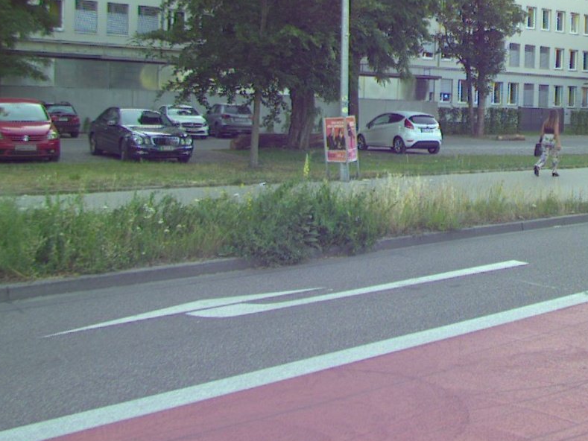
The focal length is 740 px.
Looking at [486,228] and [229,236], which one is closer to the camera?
[229,236]

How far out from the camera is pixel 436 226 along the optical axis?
9675 millimetres

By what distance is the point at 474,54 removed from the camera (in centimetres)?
4176

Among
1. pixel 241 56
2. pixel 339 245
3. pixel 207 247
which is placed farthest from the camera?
pixel 241 56

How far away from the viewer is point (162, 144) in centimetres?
1989

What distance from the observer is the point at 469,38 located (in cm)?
4234

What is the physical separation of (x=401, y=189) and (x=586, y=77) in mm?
59406

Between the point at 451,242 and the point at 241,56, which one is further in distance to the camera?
the point at 241,56

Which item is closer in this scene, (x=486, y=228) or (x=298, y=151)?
(x=486, y=228)

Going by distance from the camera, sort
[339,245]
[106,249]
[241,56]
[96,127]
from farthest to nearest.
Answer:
[96,127] → [241,56] → [339,245] → [106,249]

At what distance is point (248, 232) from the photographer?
325 inches

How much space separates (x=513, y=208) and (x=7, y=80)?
96.3 ft

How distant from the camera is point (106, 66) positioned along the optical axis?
36.3 m

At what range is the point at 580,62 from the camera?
6279cm

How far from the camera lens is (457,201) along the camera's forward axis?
1044 cm

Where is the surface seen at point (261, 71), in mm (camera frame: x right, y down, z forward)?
(-702, -3147, 16232)

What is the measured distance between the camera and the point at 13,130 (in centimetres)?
1899

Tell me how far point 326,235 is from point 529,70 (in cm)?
5630

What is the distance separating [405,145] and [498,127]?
81.2 feet

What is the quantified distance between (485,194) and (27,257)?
6.59 meters

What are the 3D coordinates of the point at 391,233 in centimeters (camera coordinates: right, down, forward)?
(123, 16, 920)

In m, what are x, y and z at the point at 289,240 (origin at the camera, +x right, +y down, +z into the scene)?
(-0.02, 0.20, 8.21)

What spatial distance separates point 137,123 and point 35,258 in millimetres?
16002
